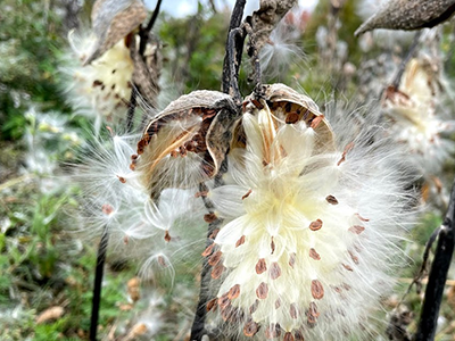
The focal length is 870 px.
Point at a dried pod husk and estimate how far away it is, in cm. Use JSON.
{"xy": [184, 141], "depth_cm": 35.8}
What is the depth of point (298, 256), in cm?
36.2
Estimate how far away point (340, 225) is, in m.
0.372
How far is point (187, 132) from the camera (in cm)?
36.0
